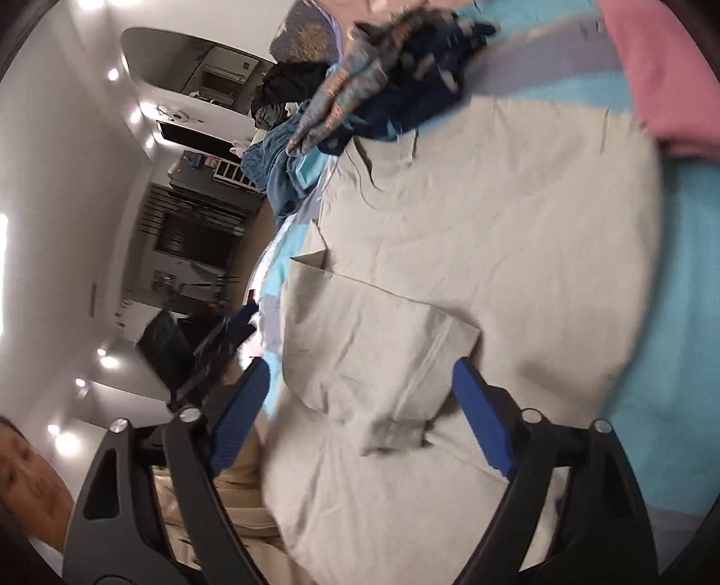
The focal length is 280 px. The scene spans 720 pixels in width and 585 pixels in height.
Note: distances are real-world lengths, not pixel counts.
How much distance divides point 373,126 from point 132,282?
570.1 centimetres

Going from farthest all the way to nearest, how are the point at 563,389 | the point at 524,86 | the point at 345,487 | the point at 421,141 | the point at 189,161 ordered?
the point at 189,161, the point at 421,141, the point at 345,487, the point at 524,86, the point at 563,389

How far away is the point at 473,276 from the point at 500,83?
18.8 centimetres

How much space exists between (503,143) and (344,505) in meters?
0.348

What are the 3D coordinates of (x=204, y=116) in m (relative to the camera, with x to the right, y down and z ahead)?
(-1.820, -1.946, 2.380)

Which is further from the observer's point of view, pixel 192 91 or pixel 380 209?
pixel 192 91

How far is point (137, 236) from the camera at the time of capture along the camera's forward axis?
3.818 m

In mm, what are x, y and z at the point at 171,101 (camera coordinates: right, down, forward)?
(-2132, -2063, 2021)

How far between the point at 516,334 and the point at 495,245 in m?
0.060

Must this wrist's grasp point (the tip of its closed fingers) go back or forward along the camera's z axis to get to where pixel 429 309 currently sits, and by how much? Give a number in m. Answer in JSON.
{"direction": "forward", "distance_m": 0.044}

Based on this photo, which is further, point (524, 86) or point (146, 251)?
point (146, 251)

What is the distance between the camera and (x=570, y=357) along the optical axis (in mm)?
102

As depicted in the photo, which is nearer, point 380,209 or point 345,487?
point 345,487

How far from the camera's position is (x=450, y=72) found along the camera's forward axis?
0.672 feet

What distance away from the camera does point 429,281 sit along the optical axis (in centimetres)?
20.2

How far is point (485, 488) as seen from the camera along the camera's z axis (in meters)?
0.116

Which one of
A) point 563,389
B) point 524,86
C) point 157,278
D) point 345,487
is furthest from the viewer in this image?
point 157,278

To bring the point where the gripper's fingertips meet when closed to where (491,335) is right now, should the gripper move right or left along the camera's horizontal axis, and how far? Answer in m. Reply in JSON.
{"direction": "right", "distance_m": 0.074}

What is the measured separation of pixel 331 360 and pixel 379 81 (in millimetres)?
276

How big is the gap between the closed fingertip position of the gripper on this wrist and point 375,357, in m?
0.101

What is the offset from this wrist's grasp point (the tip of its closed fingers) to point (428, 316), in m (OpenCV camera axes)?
(0.041, -0.016, 0.043)

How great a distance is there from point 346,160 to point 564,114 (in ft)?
0.925

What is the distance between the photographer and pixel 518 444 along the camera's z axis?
6.4 centimetres

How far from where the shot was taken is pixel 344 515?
20.4 centimetres

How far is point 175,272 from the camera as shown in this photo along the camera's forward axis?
4478 millimetres

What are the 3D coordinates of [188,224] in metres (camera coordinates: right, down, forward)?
(-3.314, -1.157, 4.486)

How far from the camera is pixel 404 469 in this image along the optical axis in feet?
0.564
